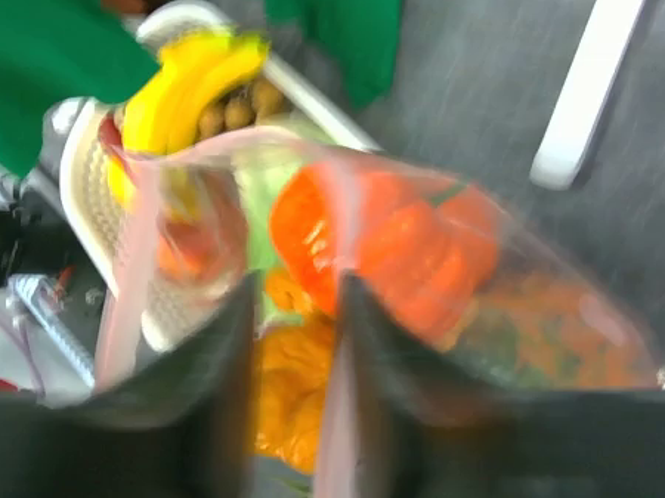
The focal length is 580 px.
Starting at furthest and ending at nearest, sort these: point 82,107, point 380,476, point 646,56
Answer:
1. point 82,107
2. point 646,56
3. point 380,476

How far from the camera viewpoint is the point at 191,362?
0.09 meters

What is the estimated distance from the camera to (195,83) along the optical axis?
1.475ft

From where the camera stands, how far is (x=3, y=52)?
31.7 centimetres

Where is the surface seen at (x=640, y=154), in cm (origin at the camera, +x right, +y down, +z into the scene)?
(21.7, -6.7, 41.0)

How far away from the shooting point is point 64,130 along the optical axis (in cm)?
68.9

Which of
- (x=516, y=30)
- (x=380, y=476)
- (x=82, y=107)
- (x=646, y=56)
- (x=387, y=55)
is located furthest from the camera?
(x=82, y=107)

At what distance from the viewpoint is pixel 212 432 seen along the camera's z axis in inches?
2.81

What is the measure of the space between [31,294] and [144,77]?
1.392 feet

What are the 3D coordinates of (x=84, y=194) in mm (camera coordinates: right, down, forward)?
(-247, -54, 563)

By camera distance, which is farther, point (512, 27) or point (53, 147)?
point (53, 147)

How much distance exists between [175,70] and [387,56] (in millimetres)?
179

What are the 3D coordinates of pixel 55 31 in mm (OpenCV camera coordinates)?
(-166, -130, 331)

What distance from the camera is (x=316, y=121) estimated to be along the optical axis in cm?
44.6

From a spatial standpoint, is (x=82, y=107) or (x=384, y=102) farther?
(x=82, y=107)

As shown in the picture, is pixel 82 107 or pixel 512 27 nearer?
pixel 512 27

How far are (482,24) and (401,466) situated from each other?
1.527 feet

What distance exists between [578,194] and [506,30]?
0.14 meters

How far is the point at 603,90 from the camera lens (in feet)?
1.32

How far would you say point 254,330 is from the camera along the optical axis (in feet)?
0.38

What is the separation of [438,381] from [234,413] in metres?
0.03

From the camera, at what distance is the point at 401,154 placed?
0.49 m

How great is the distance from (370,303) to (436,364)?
34 millimetres
